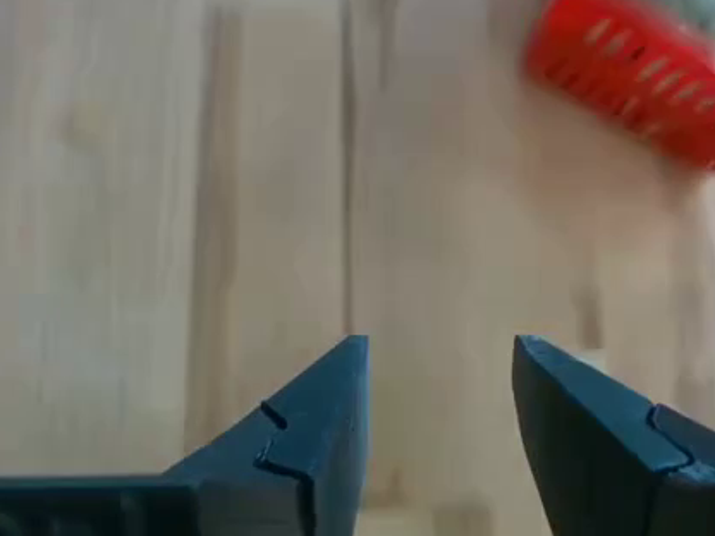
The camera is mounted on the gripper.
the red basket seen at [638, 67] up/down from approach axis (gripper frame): up by 5 cm
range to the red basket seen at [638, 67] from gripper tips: 12 cm
